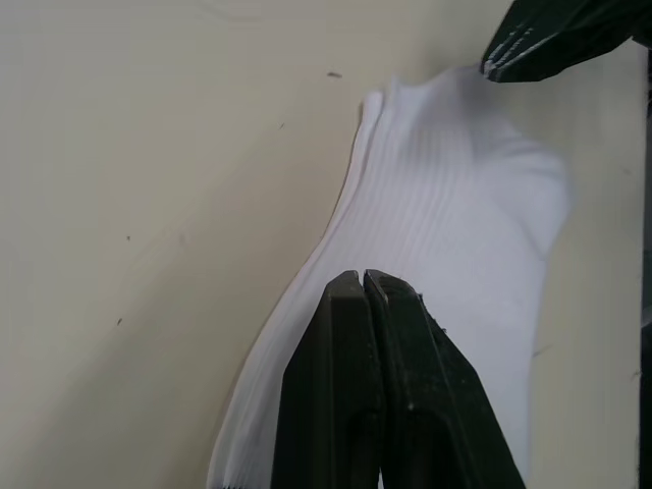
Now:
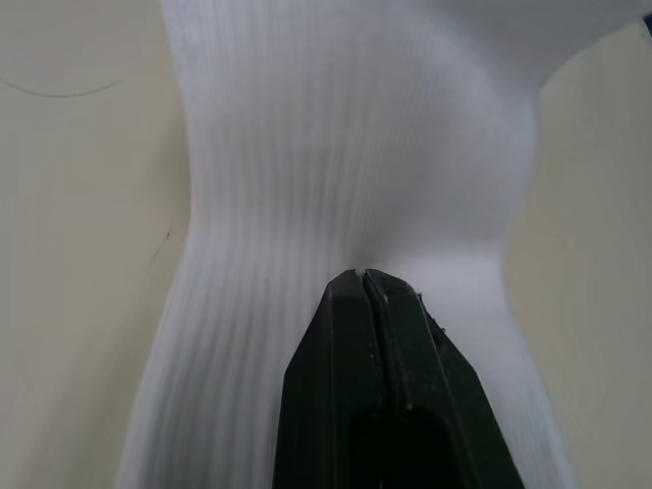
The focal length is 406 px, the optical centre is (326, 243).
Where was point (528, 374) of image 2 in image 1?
[472, 263]
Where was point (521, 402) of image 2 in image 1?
[463, 274]
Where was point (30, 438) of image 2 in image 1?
[183, 203]
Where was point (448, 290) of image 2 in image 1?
[442, 205]
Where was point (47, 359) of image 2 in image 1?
[196, 167]
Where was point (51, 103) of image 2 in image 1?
[213, 15]
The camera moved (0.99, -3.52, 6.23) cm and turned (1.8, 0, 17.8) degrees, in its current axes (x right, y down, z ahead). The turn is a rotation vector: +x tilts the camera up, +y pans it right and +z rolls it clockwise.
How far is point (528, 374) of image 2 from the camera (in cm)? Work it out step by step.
Same point in image 1: (472, 263)
Lens distortion: small
Without the rotation = (472, 263) rotated by (-1.8, 0, -17.8) degrees = (473, 230)
Parallax in y = 230 − 374 = -144 px
Pixels from centre = 230 − 243 = -13 px
Depth = (focal length × move down − pixels from centre × move ahead) / parallax = (406 × (-3.52) − (-13) × 6.23) / (-144) = (-1429.12 − (-80.99)) / (-144) = -1348.13 / (-144) = 9.4 cm
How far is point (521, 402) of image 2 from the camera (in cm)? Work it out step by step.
Same point in image 1: (463, 274)
Lens distortion: small
Without the rotation = (463, 274) rotated by (-1.8, 0, -17.8) degrees = (468, 243)
Parallax in y = 243 − 402 = -159 px
Pixels from centre = 243 − 243 = 0 px
Depth = (focal length × move down − pixels from centre × move ahead) / parallax = (406 × (-3.52) − 0 × 6.23) / (-159) = (-1429.12 − 0) / (-159) = -1429.12 / (-159) = 9.0 cm
